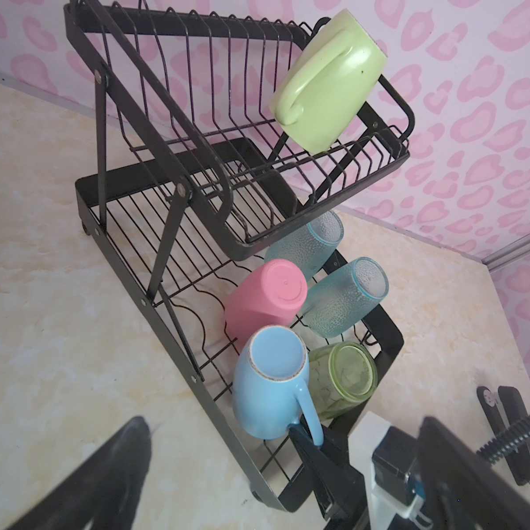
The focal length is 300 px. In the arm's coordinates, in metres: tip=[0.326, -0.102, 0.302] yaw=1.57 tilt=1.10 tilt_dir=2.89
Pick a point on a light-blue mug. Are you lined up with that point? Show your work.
Light-blue mug: at (272, 398)
Where the gripper would land, going straight down: (156, 461)
Error right in the picture ~ 0.080 m
Error up in the picture ~ 0.045 m
Picture right, in the arm's axes = (cos(yaw), sin(yaw)) = (cos(1.57), sin(1.57)) = (0.001, 1.000)
Picture up, in the arm's axes = (-sin(yaw), cos(yaw)) = (-1.000, 0.001)
Move = error right * picture right + error up * picture up = 0.080 * (0.001, 1.000) + 0.045 * (-1.000, 0.001) = (-0.045, 0.080) m
New position = tip + move = (0.326, -0.102) + (-0.045, 0.080) = (0.281, -0.022) m
Distance to move = sqrt((-0.045)**2 + 0.080**2) = 0.092 m
Lined up (within 0.02 m)? 0.092 >= 0.02, so no
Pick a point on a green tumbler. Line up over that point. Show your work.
Green tumbler: at (343, 370)
Where the gripper would land, going straight down: (156, 461)
Error right in the picture ~ 0.167 m
Error up in the picture ~ 0.078 m
Picture right, in the arm's axes = (cos(yaw), sin(yaw)) = (cos(1.57), sin(1.57)) = (0.001, 1.000)
Picture up, in the arm's axes = (-sin(yaw), cos(yaw)) = (-1.000, 0.001)
Move = error right * picture right + error up * picture up = 0.167 * (0.001, 1.000) + 0.078 * (-1.000, 0.001) = (-0.078, 0.167) m
New position = tip + move = (0.326, -0.102) + (-0.078, 0.167) = (0.248, 0.065) m
Distance to move = sqrt((-0.078)**2 + 0.167**2) = 0.184 m
Already lined up (within 0.02 m)? 0.184 >= 0.02, so no
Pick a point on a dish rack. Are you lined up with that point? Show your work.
Dish rack: at (193, 138)
Where the gripper would land, going straight down: (156, 461)
Error right in the picture ~ -0.043 m (as if seen from straight overhead; perspective puts the point's pixel right of the landing spot)
Error up in the picture ~ 0.134 m
Picture right, in the arm's axes = (cos(yaw), sin(yaw)) = (cos(1.57), sin(1.57)) = (0.001, 1.000)
Picture up, in the arm's axes = (-sin(yaw), cos(yaw)) = (-1.000, 0.001)
Move = error right * picture right + error up * picture up = -0.043 * (0.001, 1.000) + 0.134 * (-1.000, 0.001) = (-0.134, -0.043) m
New position = tip + move = (0.326, -0.102) + (-0.134, -0.043) = (0.192, -0.145) m
Distance to move = sqrt((-0.134)**2 + (-0.043)**2) = 0.141 m
Lined up (within 0.02 m)? 0.141 >= 0.02, so no
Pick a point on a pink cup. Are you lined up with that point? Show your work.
Pink cup: at (266, 300)
Where the gripper would land, going straight down: (156, 461)
Error right in the picture ~ 0.068 m
Error up in the picture ~ 0.134 m
Picture right, in the arm's axes = (cos(yaw), sin(yaw)) = (cos(1.57), sin(1.57)) = (0.001, 1.000)
Picture up, in the arm's axes = (-sin(yaw), cos(yaw)) = (-1.000, 0.001)
Move = error right * picture right + error up * picture up = 0.068 * (0.001, 1.000) + 0.134 * (-1.000, 0.001) = (-0.134, 0.068) m
New position = tip + move = (0.326, -0.102) + (-0.134, 0.068) = (0.192, -0.034) m
Distance to move = sqrt((-0.134)**2 + 0.068**2) = 0.150 m
Lined up (within 0.02 m)? 0.150 >= 0.02, so no
